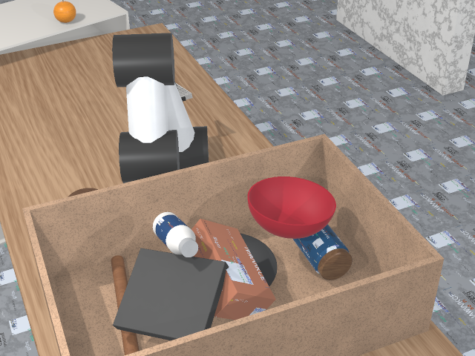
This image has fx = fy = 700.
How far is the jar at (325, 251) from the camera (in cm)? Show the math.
True span: about 9.2 cm
Opposite edges: (313, 234), (342, 275)
Span in the image = sqrt((342 - 313)^2 + (275 - 234)^2) = 50 px
Depth = focal length * true span / span in the image = 700 * 9.2 / 50 = 128.8 cm
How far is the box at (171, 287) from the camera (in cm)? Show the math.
True span: about 14.3 cm
Opposite edges: (161, 338), (179, 255)
Span in the image = sqrt((179 - 161)^2 + (338 - 255)^2) = 85 px
Depth = focal length * true span / span in the image = 700 * 14.3 / 85 = 117.8 cm
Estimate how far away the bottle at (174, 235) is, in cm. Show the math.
True span: about 4.6 cm
Opposite edges: (166, 245), (185, 225)
Span in the image = sqrt((185 - 166)^2 + (245 - 225)^2) = 28 px
Depth = focal length * true span / span in the image = 700 * 4.6 / 28 = 115.0 cm
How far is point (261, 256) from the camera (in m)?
1.353
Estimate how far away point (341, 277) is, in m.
1.326
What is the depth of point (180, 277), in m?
1.166
